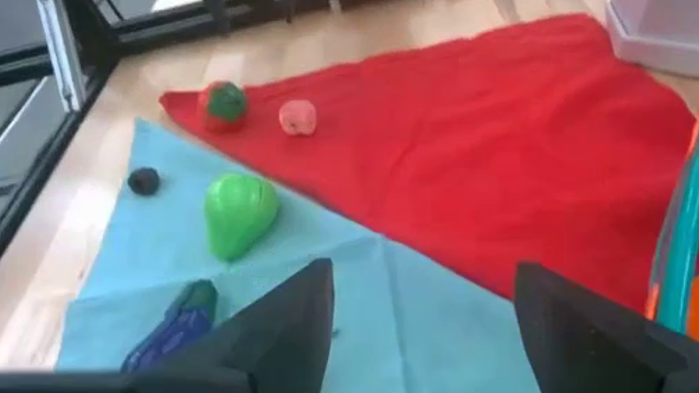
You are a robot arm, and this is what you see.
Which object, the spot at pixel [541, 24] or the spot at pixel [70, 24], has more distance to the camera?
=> the spot at pixel [70, 24]
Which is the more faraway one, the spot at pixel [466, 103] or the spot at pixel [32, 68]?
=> the spot at pixel [32, 68]
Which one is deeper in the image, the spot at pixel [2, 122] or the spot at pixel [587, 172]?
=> the spot at pixel [2, 122]
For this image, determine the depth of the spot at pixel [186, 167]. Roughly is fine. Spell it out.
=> forty-one centimetres
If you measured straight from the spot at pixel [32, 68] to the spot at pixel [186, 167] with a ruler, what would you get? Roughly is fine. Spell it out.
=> thirty-nine centimetres
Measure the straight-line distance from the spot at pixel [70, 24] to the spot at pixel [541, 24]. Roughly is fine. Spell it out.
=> fifty-five centimetres
